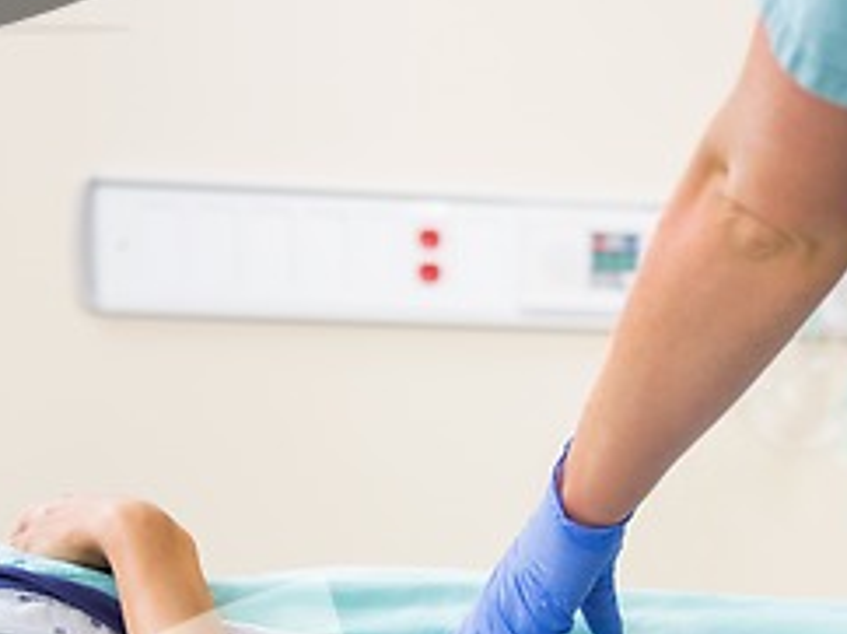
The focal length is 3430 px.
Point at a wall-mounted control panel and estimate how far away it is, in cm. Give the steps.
Pixel: (358, 253)
Edges: (85, 246), (638, 260)
Size in pixels = √((638 − 85)² + (260 − 246)²) = 553 px
Actual size ≈ 59.7 cm
Depth = focal length × actual size ÷ size in pixels = 3430 × 59.7 ÷ 553 = 370.3 cm
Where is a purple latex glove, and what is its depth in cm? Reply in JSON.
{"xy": [519, 625], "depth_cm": 247.1}
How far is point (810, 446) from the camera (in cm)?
387.0
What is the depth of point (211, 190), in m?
3.65
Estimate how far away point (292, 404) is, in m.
3.71
